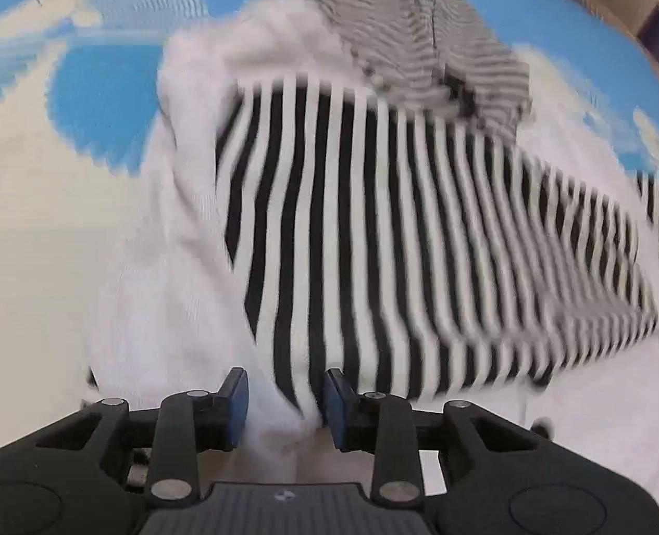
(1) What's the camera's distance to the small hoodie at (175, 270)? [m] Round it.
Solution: Roughly 0.17 m.
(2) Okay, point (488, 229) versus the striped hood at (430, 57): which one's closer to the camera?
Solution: Point (488, 229) is the nearer one.
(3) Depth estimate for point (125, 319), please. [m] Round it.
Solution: Roughly 0.15 m.
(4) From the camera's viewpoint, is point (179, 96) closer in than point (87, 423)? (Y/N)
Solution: N
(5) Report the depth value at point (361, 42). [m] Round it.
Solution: I'd estimate 0.27 m.
